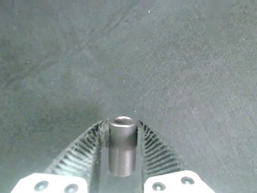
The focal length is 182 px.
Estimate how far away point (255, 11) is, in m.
0.177
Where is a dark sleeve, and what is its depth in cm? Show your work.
Pixel: (121, 157)
Edge pixels: (123, 116), (123, 176)
Apparent size = 176 − 116 = 60 px
Physical size ≈ 4.2 cm
Distance from the camera = focal length × physical size / apparent size = 182 × 4.2 / 60 = 12.7 cm
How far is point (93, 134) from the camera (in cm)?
10.9
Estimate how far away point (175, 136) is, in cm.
18.1
